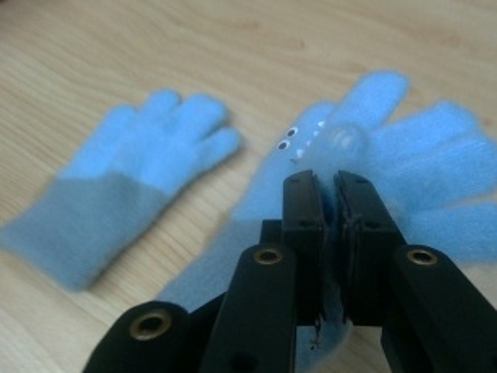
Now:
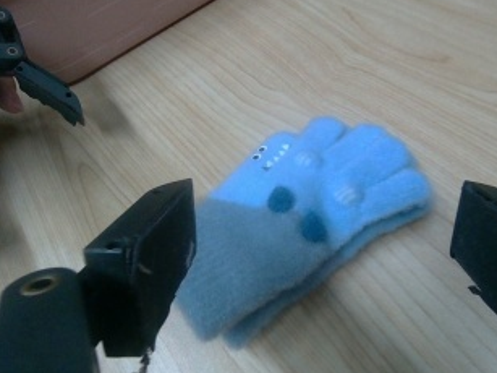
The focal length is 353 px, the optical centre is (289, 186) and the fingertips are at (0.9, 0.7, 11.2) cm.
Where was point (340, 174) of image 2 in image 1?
[176, 135]
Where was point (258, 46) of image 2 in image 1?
[82, 27]
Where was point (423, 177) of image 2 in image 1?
[237, 131]
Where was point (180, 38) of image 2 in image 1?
out of view
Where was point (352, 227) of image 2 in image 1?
[180, 176]
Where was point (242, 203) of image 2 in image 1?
[89, 173]
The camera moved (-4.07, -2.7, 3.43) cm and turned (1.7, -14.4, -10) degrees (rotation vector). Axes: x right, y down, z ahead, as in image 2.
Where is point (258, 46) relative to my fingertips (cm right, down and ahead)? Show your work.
Match in image 1: (82, 27)
Lens distortion: small
With the camera's turn undone = (82, 27) rotated by (-1.7, 14.4, 10) degrees = (215, 31)
Shift in x = 215 - 258 = -43 px
Pixels from centre = 215 - 289 = -74 px
Depth = (focal length · move right - pixels from centre · move ahead) / shift = (353 · (-4.07) - (-74) · 3.43) / (-43) = (-1436.71 - (-253.82)) / (-43) = -1182.89 / (-43) = 27.5 cm
Right of the camera = (x - centre x) · depth / focal length = (258 - 289) · 27.5 / 353 = -2.4 cm
Down from the camera = (y - centre y) · depth / focal length = (46 - 186) · 27.5 / 353 = -10.9 cm
Offset = (right, down, depth) - fingertips = (-2.4, -10.9, 27.5) - (0.9, 0.7, 11.2) = (-3.3, -11.6, 16.3) cm
Would closing now pinch that exact spot? no
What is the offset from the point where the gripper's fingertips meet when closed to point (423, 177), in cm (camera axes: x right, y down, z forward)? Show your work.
Match in image 1: (237, 131)
Lens distortion: small
With the camera's turn undone = (237, 131) rotated by (-1.7, 14.4, 10) degrees = (335, 141)
Shift in x = 335 - 423 = -88 px
Pixels from centre = 335 - 289 = 46 px
Depth = (focal length · move right - pixels from centre · move ahead) / shift = (353 · (-4.07) - 46 · 3.43) / (-88) = (-1436.71 - 157.78) / (-88) = -1594.49 / (-88) = 18.1 cm
Right of the camera = (x - centre x) · depth / focal length = (423 - 289) · 18.1 / 353 = 6.9 cm
Down from the camera = (y - centre y) · depth / focal length = (177 - 186) · 18.1 / 353 = -0.5 cm
Offset = (right, down, depth) - fingertips = (6.9, -0.5, 18.1) - (0.9, 0.7, 11.2) = (6.0, -1.2, 6.9) cm
Would closing now pinch that exact spot? no
